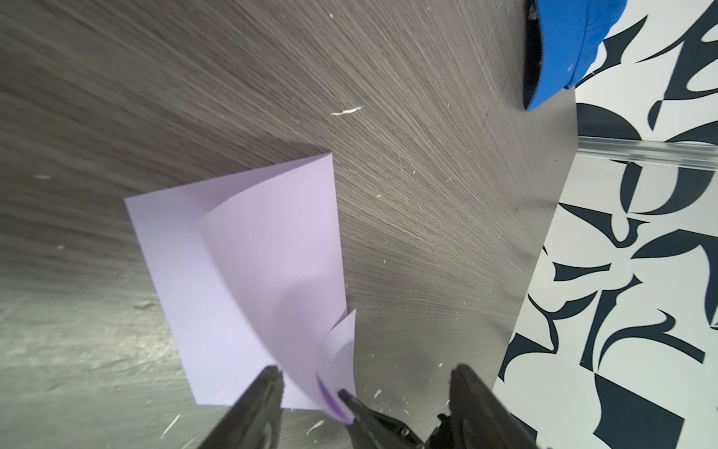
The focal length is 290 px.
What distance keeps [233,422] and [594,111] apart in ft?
2.666

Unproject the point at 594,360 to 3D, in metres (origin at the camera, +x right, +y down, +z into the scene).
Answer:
(0.502, 0.270, 0.613)

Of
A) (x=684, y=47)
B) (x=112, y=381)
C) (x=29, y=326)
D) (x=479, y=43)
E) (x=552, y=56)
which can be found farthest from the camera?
(x=684, y=47)

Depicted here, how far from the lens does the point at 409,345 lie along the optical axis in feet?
0.986

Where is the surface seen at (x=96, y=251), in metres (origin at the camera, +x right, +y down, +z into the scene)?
(-0.093, 0.009, 0.104)

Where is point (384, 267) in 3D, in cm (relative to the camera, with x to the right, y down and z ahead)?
(2.1, 3.1, 23.2)

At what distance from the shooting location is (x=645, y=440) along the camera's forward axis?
54.2 cm

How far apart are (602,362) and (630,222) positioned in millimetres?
292

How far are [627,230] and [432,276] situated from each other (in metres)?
0.626

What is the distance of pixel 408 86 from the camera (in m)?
0.198

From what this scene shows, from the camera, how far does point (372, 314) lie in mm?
238

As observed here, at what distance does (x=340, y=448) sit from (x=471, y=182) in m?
0.268

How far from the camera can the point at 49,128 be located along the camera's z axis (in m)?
0.089

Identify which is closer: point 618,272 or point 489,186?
point 489,186

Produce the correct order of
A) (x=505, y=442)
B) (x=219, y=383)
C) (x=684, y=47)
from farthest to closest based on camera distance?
(x=684, y=47), (x=219, y=383), (x=505, y=442)

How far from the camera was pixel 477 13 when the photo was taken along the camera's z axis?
234 millimetres

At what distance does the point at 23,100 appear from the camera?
0.276 feet

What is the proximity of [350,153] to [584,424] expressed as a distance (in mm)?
763

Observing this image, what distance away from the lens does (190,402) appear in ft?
0.475

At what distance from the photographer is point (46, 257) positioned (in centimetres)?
9.6

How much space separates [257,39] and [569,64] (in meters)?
0.378

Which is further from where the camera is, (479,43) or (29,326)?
(479,43)

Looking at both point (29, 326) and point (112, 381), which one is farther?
point (112, 381)
